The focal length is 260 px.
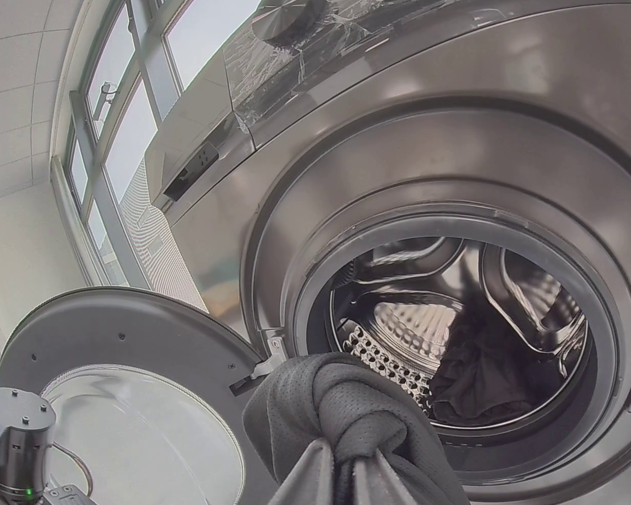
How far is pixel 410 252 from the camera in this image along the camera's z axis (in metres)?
0.482

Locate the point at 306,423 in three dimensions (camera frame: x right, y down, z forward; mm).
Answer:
(-4, 58, 79)

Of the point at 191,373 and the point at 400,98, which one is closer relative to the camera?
the point at 400,98

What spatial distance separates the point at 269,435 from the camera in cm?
9.4

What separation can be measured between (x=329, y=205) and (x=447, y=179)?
0.093m

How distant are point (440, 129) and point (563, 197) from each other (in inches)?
3.41

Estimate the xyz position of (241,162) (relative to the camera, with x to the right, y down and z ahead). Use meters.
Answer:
(-0.068, -0.084, 0.240)

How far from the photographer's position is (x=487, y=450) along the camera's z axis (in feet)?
0.743

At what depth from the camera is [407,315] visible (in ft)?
1.744

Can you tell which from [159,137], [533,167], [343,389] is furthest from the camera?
[159,137]

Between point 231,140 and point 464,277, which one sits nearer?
point 231,140

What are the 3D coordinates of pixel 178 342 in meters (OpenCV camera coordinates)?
(-0.153, 0.094, 0.263)

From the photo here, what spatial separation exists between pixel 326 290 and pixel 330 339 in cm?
10.9

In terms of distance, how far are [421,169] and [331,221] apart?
8.4cm

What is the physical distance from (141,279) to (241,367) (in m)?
2.535

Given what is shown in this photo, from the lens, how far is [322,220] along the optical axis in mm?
226

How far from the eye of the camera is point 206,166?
0.880 feet

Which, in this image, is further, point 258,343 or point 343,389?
point 258,343

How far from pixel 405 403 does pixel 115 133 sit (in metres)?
2.644

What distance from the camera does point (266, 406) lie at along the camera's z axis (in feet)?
0.314

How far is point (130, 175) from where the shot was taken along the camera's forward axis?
6.089 feet

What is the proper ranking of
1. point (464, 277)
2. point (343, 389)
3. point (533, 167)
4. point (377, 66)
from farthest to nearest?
1. point (464, 277)
2. point (377, 66)
3. point (533, 167)
4. point (343, 389)

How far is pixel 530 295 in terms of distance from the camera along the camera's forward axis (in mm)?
376
